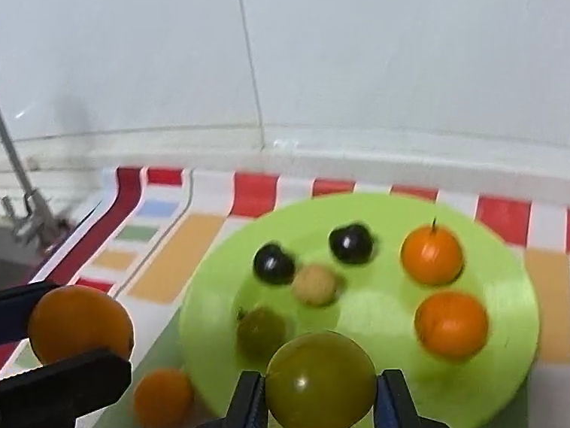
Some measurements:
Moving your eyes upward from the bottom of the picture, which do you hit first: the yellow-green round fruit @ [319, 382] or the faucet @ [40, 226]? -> The yellow-green round fruit
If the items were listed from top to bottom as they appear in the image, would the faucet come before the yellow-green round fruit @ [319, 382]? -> Yes
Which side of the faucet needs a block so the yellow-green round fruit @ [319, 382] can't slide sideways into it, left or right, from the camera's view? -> Right
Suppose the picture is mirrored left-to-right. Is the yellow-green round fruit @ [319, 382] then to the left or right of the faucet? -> Left
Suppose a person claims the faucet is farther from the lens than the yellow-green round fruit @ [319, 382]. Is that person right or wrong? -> Right
